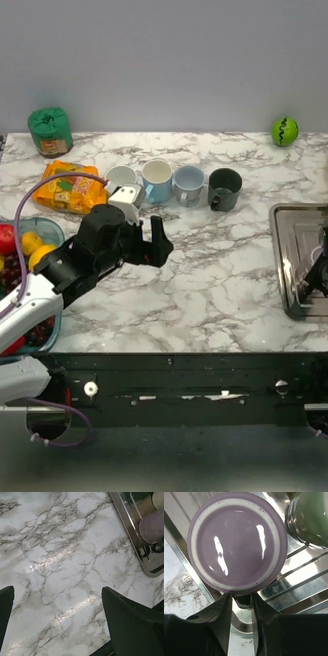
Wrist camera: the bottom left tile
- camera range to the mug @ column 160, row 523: 406 millimetres
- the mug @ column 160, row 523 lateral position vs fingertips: right: 260 millimetres
